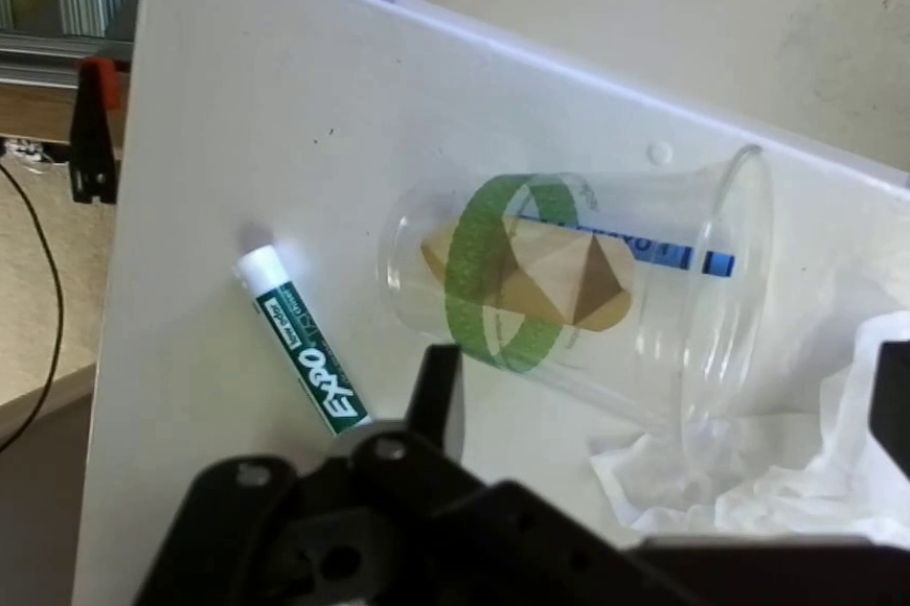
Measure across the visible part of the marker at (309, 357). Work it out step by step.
Real size ≈ 8.1 cm
Opposite edges: (250, 252), (349, 427)
Size in the image = √((349 - 250)² + (427 - 252)²) = 201 px
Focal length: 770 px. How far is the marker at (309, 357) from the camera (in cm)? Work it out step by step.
Depth = focal length × real size / size in the image = 770 × 8.1 / 201 = 31.0 cm
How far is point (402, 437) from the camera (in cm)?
11.7
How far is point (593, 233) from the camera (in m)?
0.26
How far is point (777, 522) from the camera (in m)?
0.25
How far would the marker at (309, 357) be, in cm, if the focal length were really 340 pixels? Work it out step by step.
Depth = focal length × real size / size in the image = 340 × 8.1 / 201 = 13.7 cm
